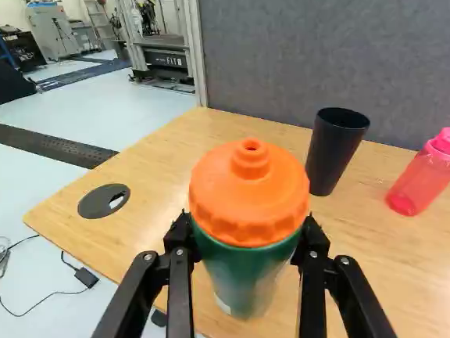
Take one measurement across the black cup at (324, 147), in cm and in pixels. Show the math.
Real size ≈ 7.7 cm
Endpoints: (311, 140), (349, 160)
Apparent size = sqrt((349 - 311)^2 + (160 - 140)^2) = 43 px
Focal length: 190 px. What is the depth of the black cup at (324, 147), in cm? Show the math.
Depth = focal length * real size / apparent size = 190 * 7.7 / 43 = 34.0 cm
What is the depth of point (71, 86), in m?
3.08
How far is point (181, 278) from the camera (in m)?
0.10
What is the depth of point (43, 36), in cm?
371.4
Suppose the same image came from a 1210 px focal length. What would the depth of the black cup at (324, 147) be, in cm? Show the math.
Depth = focal length * real size / apparent size = 1210 * 7.7 / 43 = 216.7 cm
